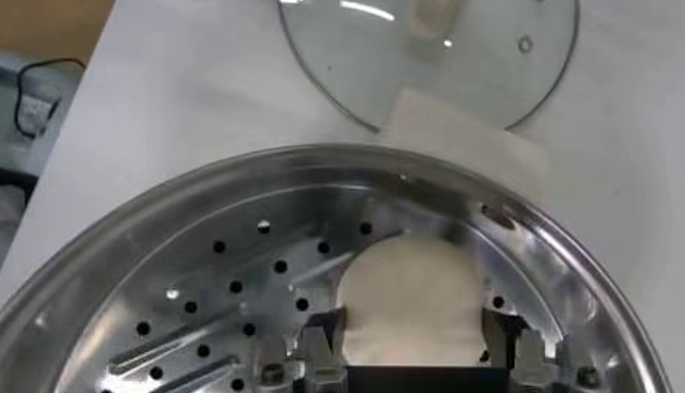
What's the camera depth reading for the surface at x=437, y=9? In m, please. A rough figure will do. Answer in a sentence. Its depth is about 0.41 m.
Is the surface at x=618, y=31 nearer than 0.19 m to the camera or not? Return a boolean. false
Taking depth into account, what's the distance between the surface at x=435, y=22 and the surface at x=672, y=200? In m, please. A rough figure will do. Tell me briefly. About 0.28 m apart.
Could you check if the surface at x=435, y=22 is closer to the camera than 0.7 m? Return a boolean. true
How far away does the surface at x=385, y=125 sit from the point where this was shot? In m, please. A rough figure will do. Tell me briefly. Close to 0.41 m.
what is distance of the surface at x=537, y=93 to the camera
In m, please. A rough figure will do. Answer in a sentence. That's 0.42 m.
